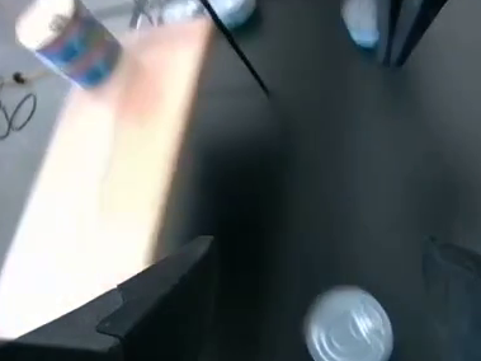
**Question:** What distance lies between the silver tin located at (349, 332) and the tips of the gripper, in cm?
**Answer:** 33.8

